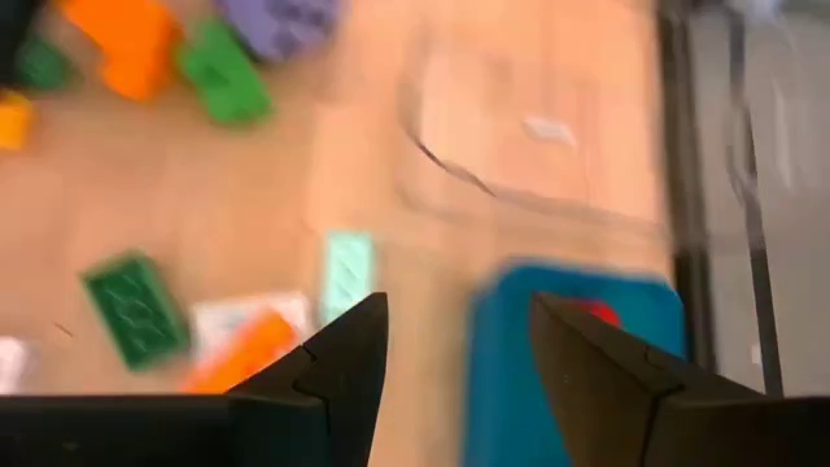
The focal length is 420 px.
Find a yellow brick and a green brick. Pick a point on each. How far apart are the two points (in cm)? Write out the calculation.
Yellow brick: at (16, 105), depth ≈ 26.1 cm
Green brick: at (125, 287), depth ≈ 23.9 cm
Gap across the image ≈ 13.9 cm
Depth gap = 26.1 - 23.9 = 2.2 cm
Distance = √(gap across the image² + depth gap²) = √(13.9² + 2.2²) = 14.1 cm
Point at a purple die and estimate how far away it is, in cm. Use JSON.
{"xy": [283, 26], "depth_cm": 26.9}
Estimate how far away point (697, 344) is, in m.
0.320
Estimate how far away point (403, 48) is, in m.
0.331
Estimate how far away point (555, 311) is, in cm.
8.9
